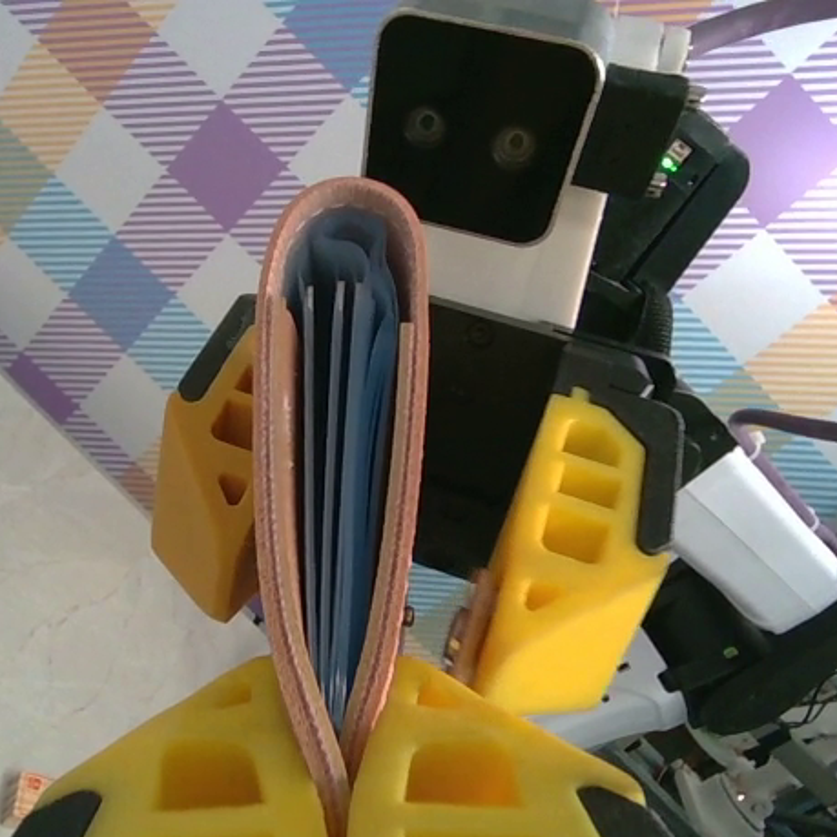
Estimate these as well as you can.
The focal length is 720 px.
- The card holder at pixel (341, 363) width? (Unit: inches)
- Something like 0.7 in.
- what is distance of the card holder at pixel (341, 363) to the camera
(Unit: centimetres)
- 8.2 cm from the camera.
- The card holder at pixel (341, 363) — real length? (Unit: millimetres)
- Around 65 mm, longest side.
